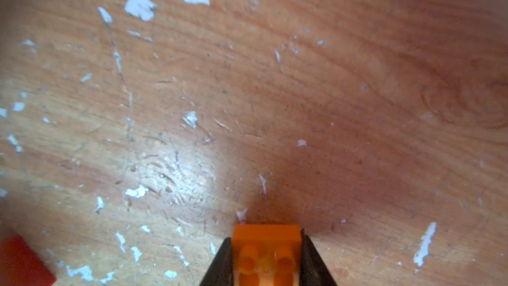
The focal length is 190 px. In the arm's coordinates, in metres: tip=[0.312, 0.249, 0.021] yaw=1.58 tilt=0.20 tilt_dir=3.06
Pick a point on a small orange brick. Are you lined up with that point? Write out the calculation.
Small orange brick: pixel (267, 264)
Going straight down, the gripper lands at: (267, 246)
Gap right in the picture ≈ 0.000 m
Gap up in the picture ≈ 0.001 m
Picture right, in the arm's axes = (cos(yaw), sin(yaw)) = (cos(1.58), sin(1.58)) = (-0.009, 1.000)
Picture up, in the arm's axes = (-sin(yaw), cos(yaw)) = (-1.000, -0.009)
Move = gap right × picture right + gap up × picture up = 0.000 × (-0.009, 1.000) + 0.001 × (-1.000, -0.009) = (-0.001, 0.000) m
Goal = tip + move = (0.312, 0.249) + (-0.001, 0.000) = (0.311, 0.249) m
Distance to move = √((-0.001)² + 0.000²) = 0.001 m
Lined up (within 0.02 m)? 0.001 < 0.02, so yes
